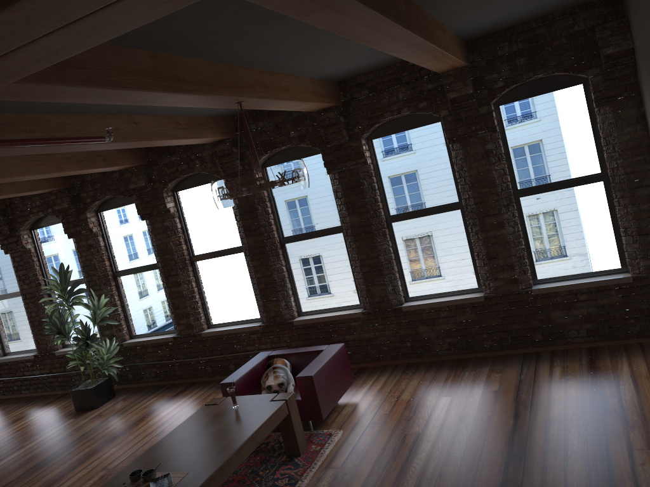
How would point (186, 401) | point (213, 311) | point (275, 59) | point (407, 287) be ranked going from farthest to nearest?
point (213, 311), point (186, 401), point (407, 287), point (275, 59)

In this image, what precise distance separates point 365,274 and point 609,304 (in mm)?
2605

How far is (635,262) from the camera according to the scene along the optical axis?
5.60 metres

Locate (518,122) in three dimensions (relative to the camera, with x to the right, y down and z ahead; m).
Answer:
(2.05, -1.01, 5.97)

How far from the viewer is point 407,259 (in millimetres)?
6660

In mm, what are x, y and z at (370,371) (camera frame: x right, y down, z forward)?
(539, 1835, 6677)

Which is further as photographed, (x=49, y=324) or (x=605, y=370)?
(x=49, y=324)

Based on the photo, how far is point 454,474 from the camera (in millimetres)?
4171

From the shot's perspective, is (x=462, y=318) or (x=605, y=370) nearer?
(x=605, y=370)

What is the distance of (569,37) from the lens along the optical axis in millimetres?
5444

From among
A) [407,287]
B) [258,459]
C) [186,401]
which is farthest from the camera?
[186,401]

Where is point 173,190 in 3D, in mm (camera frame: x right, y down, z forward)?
(-2102, -375, 7807)

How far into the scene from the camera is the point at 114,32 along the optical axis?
214 centimetres

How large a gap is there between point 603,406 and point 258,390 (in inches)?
130

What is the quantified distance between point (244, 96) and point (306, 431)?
323cm

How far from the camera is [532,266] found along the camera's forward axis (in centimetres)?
611

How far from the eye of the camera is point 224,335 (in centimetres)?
766

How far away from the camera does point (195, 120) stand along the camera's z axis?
6.32 meters

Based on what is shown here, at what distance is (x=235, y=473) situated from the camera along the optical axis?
4961mm

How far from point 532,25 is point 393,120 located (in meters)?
1.74

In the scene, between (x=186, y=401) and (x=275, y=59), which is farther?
(x=186, y=401)

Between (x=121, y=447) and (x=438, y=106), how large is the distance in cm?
511

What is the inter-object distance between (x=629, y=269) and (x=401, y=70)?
313 cm
